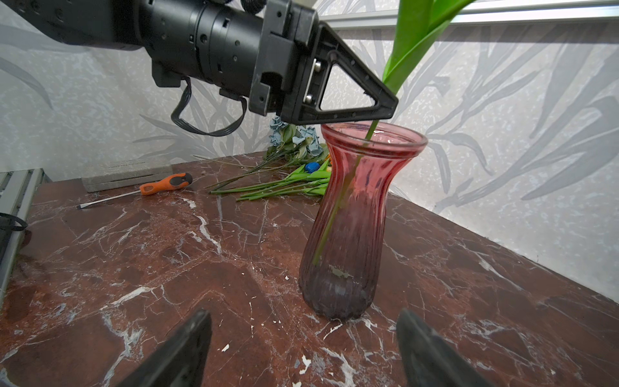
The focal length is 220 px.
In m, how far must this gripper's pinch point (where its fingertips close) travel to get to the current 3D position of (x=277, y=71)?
0.14

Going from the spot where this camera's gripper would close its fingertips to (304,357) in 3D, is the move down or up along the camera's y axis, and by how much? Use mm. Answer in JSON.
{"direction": "down", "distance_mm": 115}

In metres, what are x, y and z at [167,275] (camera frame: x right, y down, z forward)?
(-0.188, 0.105, 0.304)

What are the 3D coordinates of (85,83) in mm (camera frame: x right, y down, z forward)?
(-500, -243, 501)

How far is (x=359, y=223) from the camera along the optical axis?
0.22 m

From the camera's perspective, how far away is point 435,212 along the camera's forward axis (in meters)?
0.58

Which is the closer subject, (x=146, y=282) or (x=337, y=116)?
(x=337, y=116)

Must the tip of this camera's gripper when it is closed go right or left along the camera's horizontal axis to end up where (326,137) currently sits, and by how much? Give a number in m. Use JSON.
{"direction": "right", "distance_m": 0.023}

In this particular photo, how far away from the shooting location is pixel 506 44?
420mm

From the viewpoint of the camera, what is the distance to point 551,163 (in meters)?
0.41

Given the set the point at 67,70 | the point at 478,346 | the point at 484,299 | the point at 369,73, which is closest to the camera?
the point at 369,73

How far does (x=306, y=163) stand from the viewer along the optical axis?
0.66 metres

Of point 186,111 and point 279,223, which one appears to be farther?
point 186,111

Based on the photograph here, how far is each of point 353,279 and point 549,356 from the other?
270mm

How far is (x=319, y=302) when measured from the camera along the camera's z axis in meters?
0.26

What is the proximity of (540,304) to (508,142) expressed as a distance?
0.29 meters

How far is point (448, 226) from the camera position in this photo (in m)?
0.50

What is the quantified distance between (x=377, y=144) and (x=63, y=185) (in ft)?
2.10

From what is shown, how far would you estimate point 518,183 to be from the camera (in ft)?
1.48

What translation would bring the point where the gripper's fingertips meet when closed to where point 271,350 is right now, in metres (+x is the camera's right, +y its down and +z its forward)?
(-0.032, 0.109, 0.145)

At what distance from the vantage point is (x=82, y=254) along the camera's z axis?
0.32 meters

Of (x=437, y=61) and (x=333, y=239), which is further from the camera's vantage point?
(x=437, y=61)

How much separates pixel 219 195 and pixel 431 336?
48.5 centimetres

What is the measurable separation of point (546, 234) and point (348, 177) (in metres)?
0.51

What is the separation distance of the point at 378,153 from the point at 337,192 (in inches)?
2.31

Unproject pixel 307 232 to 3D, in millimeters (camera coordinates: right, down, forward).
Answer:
(10, 68, 418)

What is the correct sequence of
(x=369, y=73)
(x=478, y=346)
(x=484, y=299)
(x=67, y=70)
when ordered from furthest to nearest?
(x=67, y=70) → (x=484, y=299) → (x=478, y=346) → (x=369, y=73)
